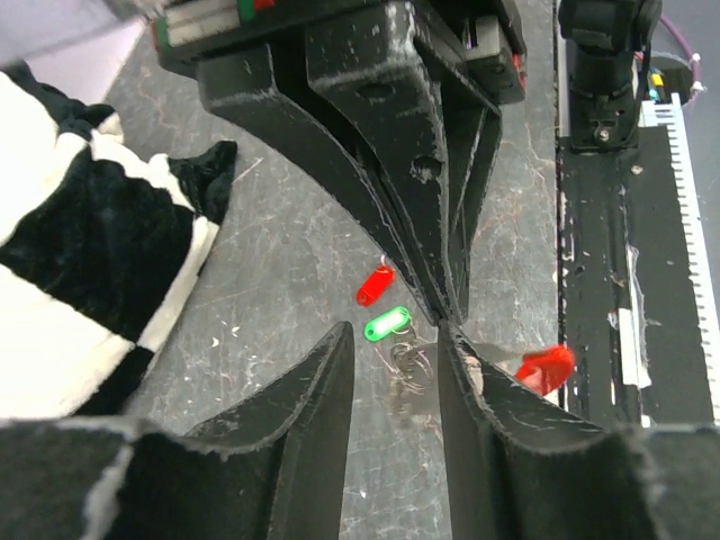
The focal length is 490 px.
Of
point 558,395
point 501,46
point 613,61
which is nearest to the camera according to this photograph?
point 501,46

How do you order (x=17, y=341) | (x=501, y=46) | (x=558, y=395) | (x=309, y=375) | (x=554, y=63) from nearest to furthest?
1. (x=309, y=375)
2. (x=501, y=46)
3. (x=558, y=395)
4. (x=17, y=341)
5. (x=554, y=63)

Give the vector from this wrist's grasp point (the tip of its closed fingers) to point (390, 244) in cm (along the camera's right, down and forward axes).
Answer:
(0.0, -2.7, 0.6)

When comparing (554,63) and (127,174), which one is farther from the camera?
(554,63)

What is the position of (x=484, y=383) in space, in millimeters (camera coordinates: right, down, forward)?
(25, 23, 95)

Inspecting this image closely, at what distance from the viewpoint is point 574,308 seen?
0.433 m

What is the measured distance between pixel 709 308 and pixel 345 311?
1.100 feet

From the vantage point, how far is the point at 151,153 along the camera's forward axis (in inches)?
28.48

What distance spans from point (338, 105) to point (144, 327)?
452mm

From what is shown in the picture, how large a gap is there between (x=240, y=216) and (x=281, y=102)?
520 millimetres

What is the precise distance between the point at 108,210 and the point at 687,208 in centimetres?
55.5

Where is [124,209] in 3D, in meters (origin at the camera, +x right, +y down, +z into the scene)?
(-0.225, -0.058, 0.486)

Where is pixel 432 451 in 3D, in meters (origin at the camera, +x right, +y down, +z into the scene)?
(0.063, 0.156, 0.413)

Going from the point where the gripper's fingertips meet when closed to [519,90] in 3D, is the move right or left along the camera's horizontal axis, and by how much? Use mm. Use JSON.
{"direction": "right", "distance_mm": 42}

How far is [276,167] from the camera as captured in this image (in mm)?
637

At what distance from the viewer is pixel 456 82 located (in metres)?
0.128

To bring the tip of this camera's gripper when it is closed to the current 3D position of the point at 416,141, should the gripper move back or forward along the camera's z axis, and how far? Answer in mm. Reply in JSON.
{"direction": "back", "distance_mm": 31}

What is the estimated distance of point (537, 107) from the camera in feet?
1.844

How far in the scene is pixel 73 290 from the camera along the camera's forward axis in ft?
1.473

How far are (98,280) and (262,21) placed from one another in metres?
0.424

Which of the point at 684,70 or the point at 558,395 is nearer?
the point at 558,395

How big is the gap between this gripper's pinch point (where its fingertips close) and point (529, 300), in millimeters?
339

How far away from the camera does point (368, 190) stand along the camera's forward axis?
0.455 ft

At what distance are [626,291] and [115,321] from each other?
47.3 cm

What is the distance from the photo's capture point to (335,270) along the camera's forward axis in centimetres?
53.2

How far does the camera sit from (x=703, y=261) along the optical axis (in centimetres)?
41.6

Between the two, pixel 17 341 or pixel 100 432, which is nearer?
pixel 100 432
